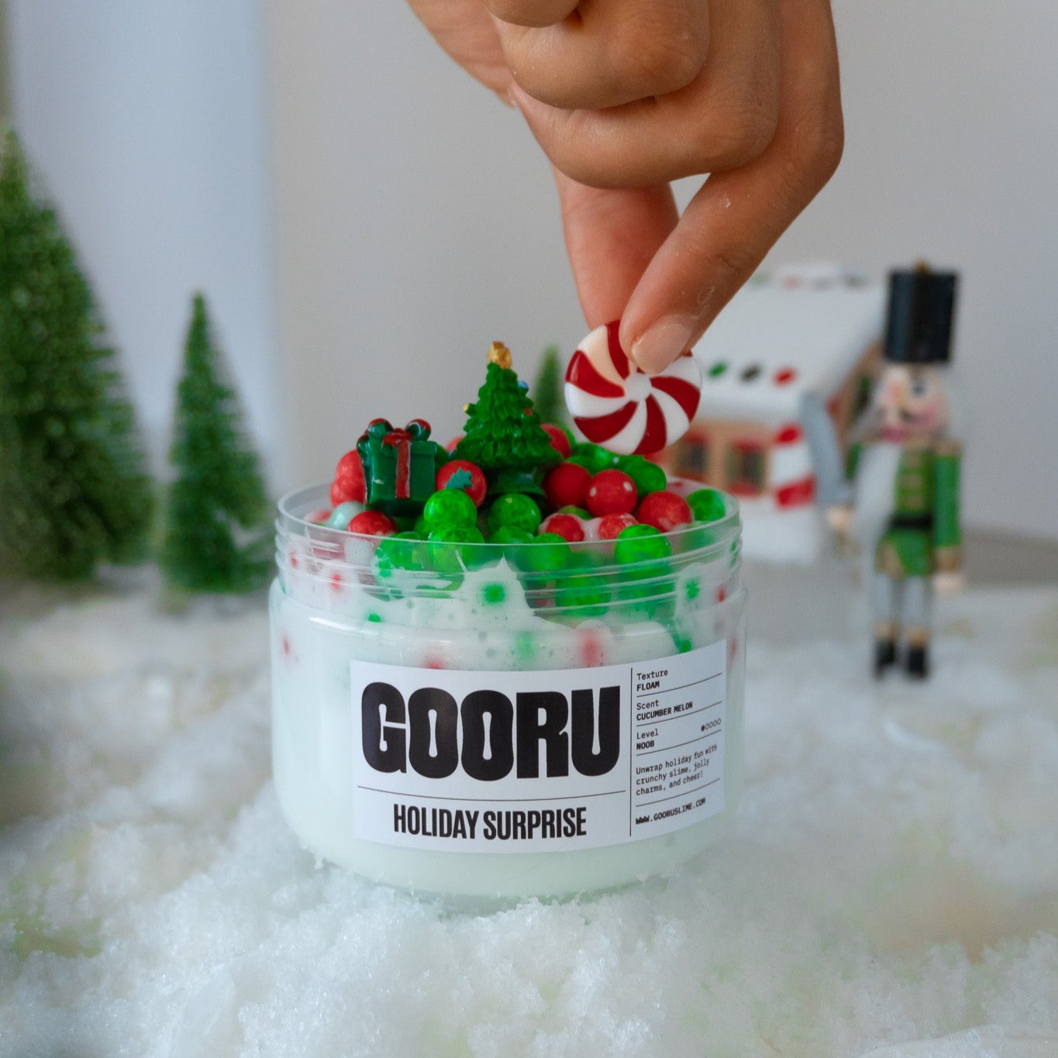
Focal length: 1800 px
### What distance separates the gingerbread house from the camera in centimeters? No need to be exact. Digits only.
54

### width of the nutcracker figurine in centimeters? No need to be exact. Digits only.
4

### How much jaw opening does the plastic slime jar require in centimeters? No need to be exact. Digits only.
9

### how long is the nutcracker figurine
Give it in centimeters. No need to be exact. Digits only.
11

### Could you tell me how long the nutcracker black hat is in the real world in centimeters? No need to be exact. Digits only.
3

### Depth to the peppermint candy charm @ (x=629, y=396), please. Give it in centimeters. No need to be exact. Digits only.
36

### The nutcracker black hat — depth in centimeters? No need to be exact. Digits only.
49

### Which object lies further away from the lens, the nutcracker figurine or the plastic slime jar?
nutcracker figurine

